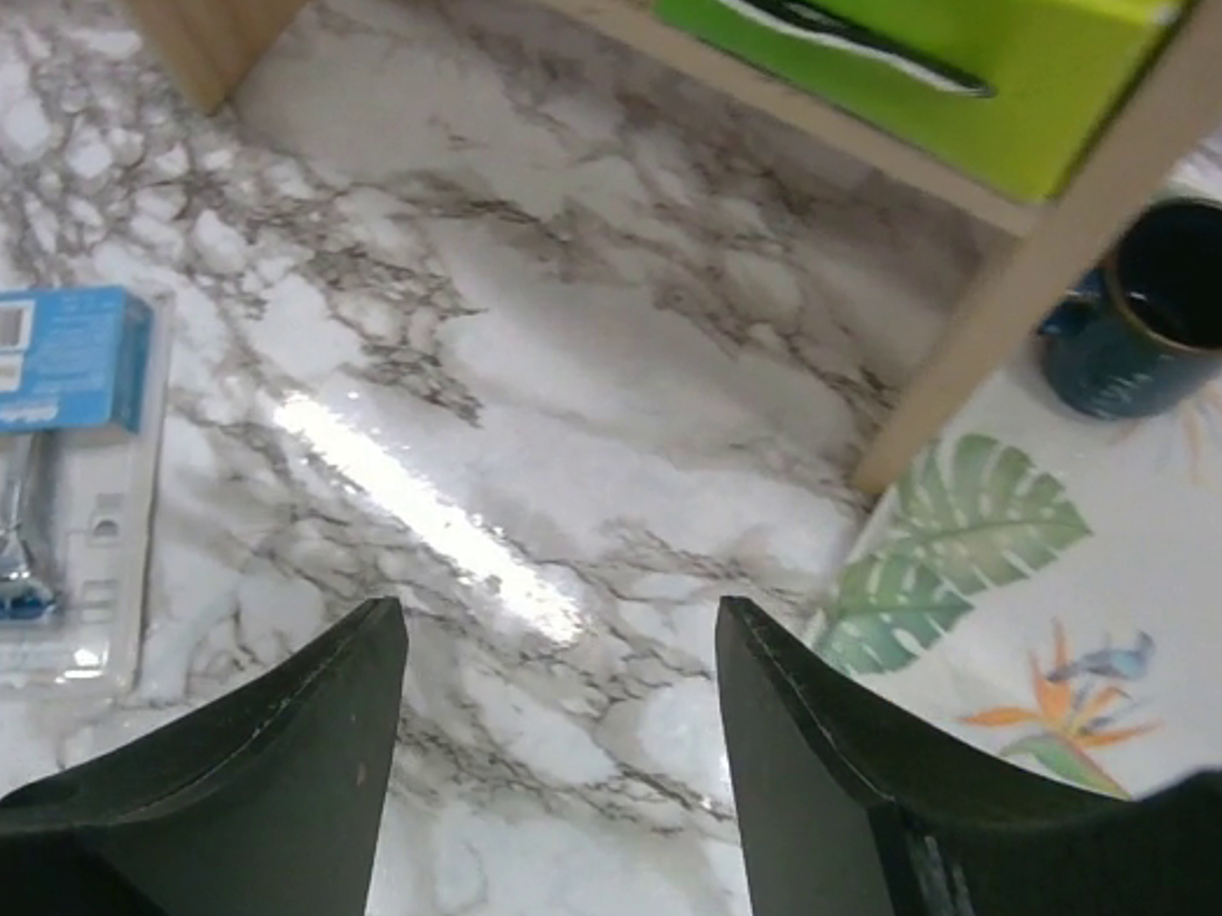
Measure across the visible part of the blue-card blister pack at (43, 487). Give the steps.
True span: about 18.7 cm
Opposite edges: (22, 697), (63, 290)
Span in pixels = sqrt((63 - 22)^2 + (697 - 290)^2) = 409 px
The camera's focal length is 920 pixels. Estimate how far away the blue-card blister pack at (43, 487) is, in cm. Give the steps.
Distance = focal length * true span / span in pixels = 920 * 18.7 / 409 = 42.1 cm
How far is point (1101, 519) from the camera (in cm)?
38.5
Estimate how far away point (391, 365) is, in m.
0.43
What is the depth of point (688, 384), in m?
0.42
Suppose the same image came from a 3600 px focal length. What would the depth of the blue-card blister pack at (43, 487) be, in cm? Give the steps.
Distance = focal length * true span / span in pixels = 3600 * 18.7 / 409 = 164.6 cm
